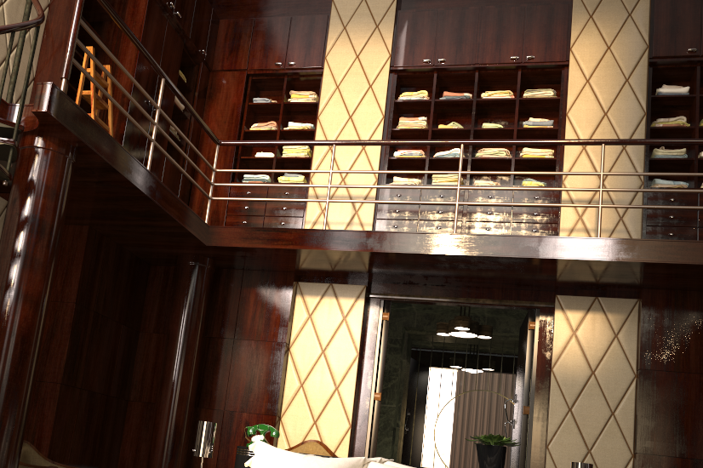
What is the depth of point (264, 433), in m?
3.99
